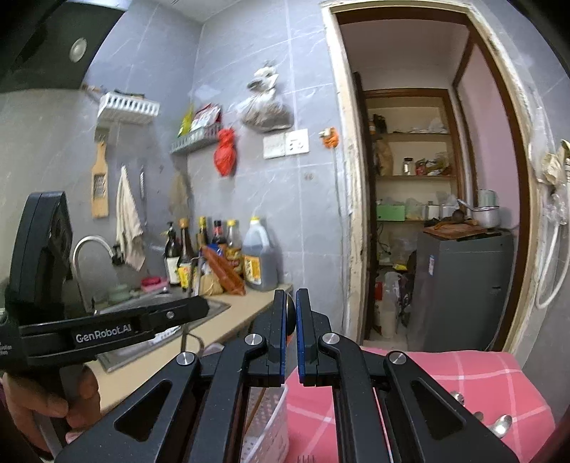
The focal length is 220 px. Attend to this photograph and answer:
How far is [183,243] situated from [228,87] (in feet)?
2.358

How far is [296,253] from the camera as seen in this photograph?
30.41 inches

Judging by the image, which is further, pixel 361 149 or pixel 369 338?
pixel 369 338

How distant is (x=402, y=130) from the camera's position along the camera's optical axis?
1624mm

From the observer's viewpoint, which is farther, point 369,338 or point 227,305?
point 369,338

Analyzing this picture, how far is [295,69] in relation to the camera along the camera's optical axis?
0.653 metres

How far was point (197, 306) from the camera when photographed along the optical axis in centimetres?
15.5

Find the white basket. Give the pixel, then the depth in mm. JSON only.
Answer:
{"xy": [271, 427], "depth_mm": 123}

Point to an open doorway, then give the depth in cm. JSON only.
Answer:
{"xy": [428, 178], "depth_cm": 161.3}

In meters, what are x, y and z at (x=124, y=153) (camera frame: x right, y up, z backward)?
(-0.652, 0.353, -0.656)

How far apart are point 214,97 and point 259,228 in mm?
690

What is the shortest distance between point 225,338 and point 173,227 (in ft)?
1.751

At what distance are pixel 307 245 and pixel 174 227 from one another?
0.527 metres

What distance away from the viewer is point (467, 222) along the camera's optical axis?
959 millimetres

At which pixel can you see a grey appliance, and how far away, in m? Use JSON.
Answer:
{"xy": [460, 285], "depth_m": 0.813}

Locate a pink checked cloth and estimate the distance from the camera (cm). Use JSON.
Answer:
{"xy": [445, 374], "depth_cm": 24.2}

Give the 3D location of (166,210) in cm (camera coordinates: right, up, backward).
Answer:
(-54.1, 13.7, -88.0)

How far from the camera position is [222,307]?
0.615 m

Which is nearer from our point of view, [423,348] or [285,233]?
[285,233]

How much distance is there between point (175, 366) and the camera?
0.189 feet

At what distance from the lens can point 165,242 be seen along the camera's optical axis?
0.879 meters
